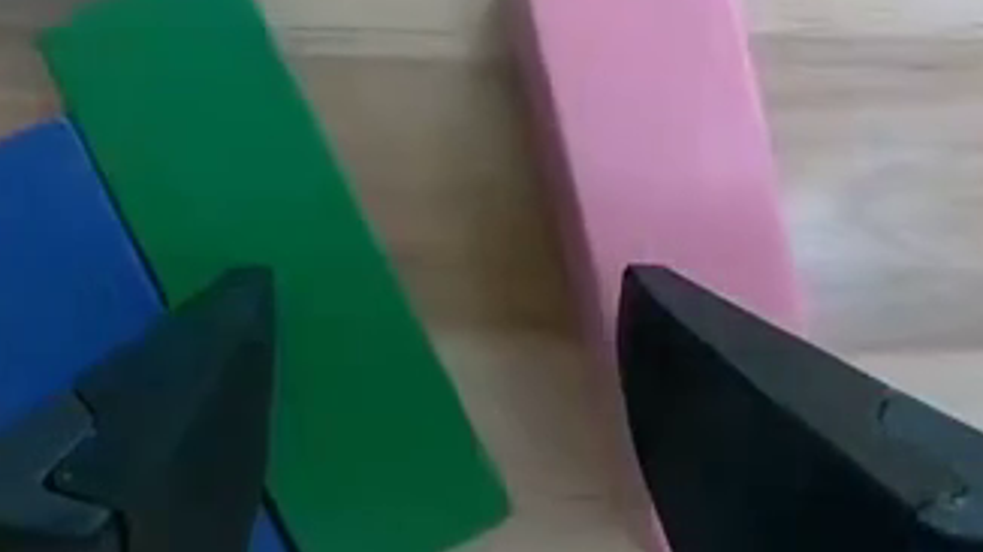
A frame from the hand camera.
Hey, in this wrist-cam shot, is the green block at <330, 318> down or up from the pink block at <658, 167>?
Down
Is the pink block at <658, 167> sitting left or right of the green block at <330, 318> in the photo?
Right
